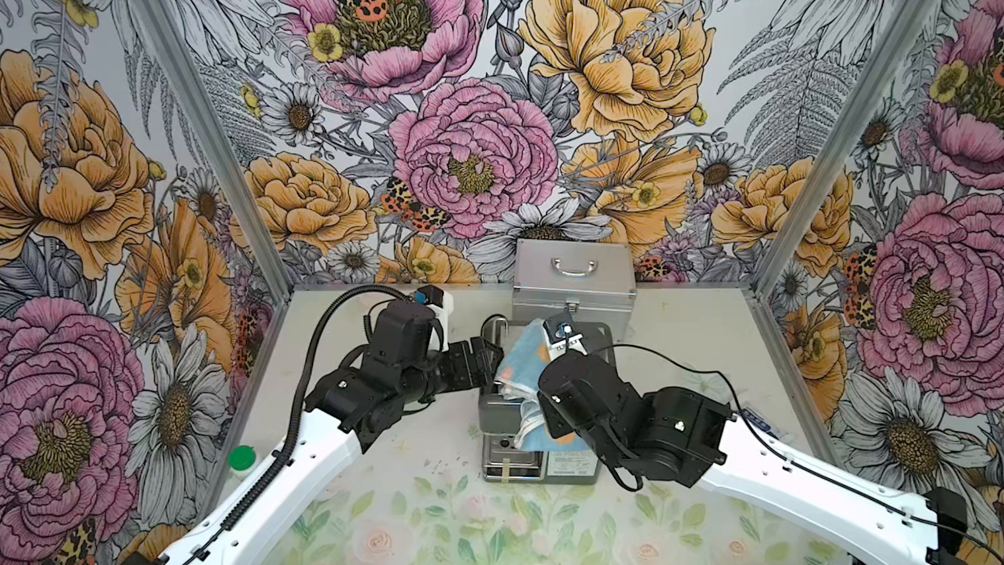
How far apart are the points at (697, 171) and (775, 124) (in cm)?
15.7
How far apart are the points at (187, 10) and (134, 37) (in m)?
0.096
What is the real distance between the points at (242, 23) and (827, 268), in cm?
117.8
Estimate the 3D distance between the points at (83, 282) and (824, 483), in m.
0.895
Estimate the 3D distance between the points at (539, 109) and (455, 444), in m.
0.652
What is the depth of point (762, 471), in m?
0.435
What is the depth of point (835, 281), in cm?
101.3
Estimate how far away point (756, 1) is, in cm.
81.0
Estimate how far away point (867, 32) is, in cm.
84.0
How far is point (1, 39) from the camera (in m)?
0.566
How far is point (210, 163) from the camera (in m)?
0.967
